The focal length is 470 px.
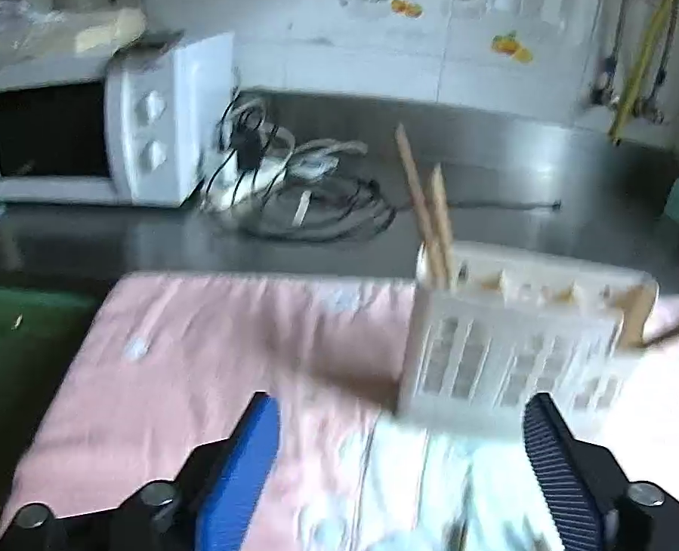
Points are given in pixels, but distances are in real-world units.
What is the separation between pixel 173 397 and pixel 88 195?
0.471 m

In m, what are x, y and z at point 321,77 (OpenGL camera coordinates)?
(-0.047, 0.418, -0.926)

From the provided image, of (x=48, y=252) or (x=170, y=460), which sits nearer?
(x=170, y=460)

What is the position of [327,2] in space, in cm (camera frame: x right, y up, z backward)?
(-4.1, 55.5, -83.6)

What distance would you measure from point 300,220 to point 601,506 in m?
0.653

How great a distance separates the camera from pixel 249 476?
0.305ft

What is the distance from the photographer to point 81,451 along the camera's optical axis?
318 millimetres

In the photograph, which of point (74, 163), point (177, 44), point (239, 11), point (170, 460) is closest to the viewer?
point (170, 460)

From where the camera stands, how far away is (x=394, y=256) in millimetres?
633

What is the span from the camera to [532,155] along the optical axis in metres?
0.987

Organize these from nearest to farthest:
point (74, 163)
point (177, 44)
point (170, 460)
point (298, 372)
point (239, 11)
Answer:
point (170, 460) < point (298, 372) < point (177, 44) < point (74, 163) < point (239, 11)

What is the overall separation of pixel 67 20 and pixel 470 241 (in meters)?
0.774

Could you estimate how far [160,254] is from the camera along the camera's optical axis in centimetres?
60.3

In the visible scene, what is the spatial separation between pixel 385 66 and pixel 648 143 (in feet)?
2.239

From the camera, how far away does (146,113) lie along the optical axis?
60.2 cm

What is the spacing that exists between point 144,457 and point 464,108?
35.49 inches

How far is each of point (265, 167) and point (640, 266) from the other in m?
0.669

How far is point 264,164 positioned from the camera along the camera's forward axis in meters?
0.810

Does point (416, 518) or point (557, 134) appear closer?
point (416, 518)

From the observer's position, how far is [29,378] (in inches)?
23.58

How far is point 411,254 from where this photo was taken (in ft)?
2.098

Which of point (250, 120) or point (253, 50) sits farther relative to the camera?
point (253, 50)

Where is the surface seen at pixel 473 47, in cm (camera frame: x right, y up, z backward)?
(27.2, 48.8, -87.8)
